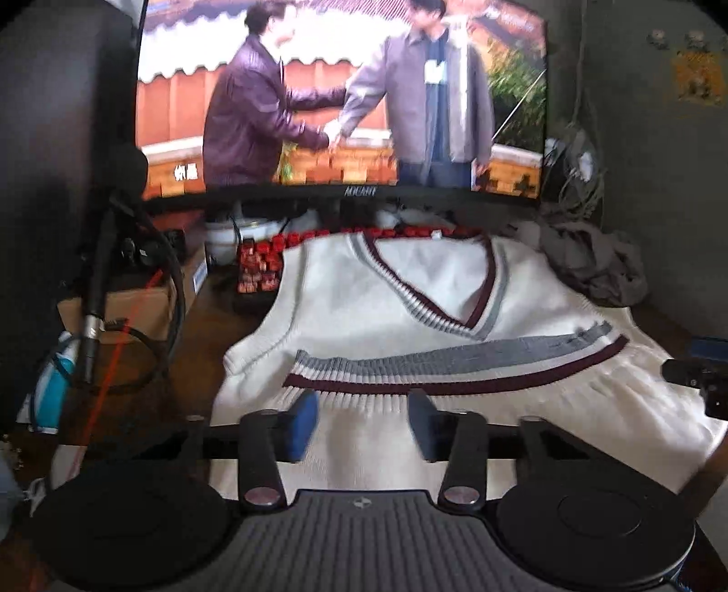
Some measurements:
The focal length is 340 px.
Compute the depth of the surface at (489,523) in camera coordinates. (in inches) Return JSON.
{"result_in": 2.0}
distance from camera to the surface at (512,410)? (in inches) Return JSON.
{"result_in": 7.9}
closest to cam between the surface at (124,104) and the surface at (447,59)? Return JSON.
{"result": "surface at (124,104)"}
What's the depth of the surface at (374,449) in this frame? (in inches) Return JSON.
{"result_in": 6.9}
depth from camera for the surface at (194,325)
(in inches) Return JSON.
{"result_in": 11.4}
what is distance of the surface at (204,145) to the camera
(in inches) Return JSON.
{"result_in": 14.9}
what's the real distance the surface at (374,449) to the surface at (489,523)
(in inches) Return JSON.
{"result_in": 5.1}
